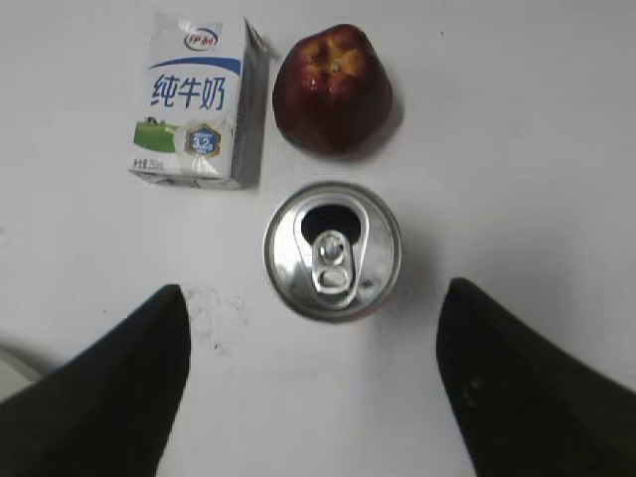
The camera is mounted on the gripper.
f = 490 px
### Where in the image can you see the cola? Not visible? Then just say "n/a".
(x=332, y=249)

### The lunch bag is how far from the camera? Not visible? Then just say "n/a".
n/a

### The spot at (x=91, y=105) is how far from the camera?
338 mm

